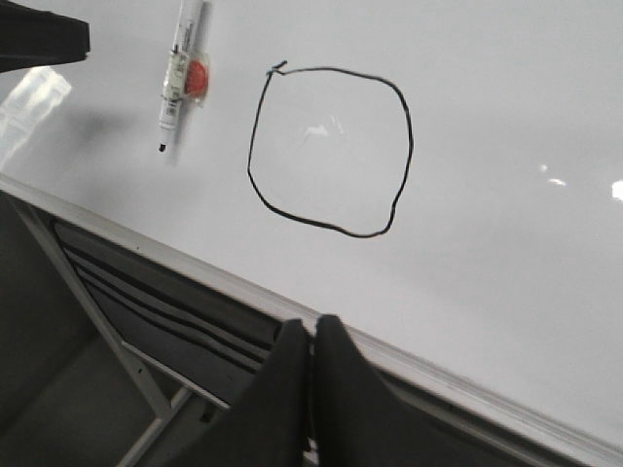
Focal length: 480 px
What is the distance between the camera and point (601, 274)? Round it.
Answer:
28 cm
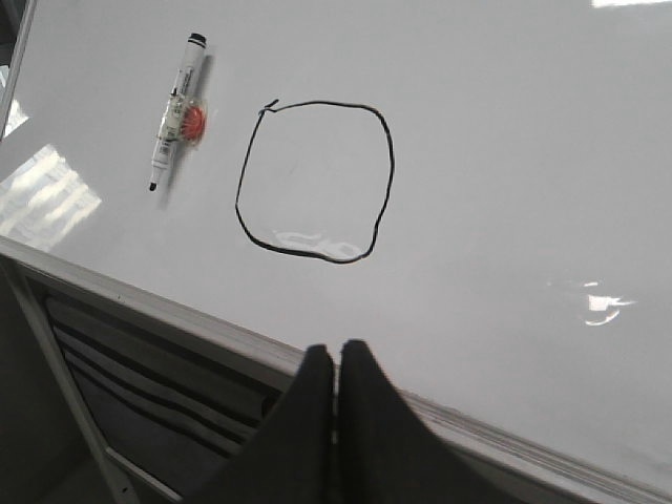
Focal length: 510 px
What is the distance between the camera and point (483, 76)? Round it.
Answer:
33 cm
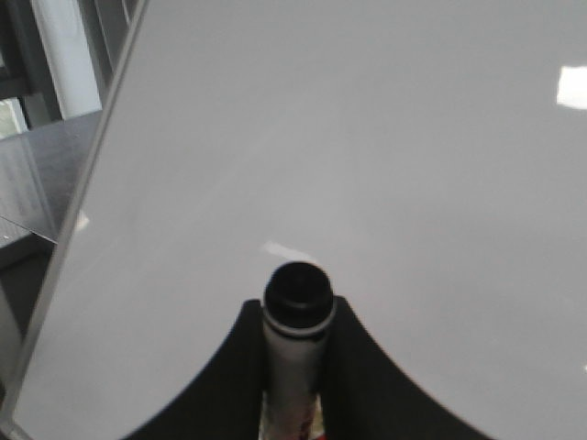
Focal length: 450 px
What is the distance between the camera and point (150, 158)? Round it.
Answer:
49 cm
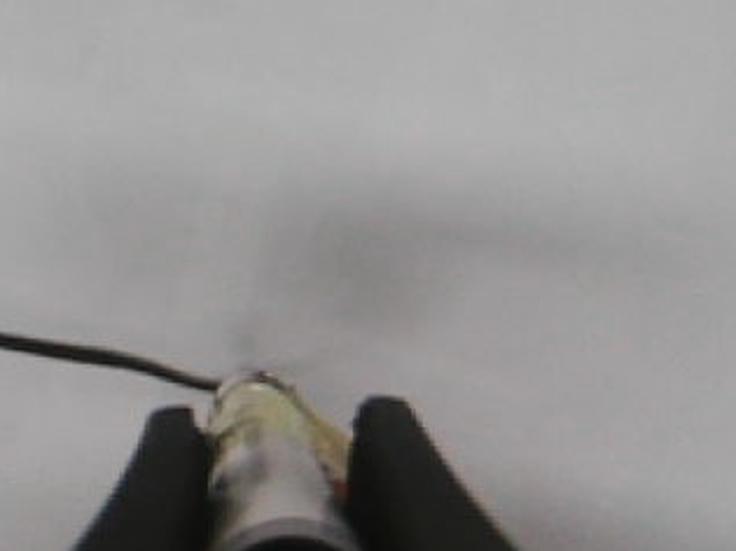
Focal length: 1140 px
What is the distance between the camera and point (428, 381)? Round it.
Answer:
21 cm
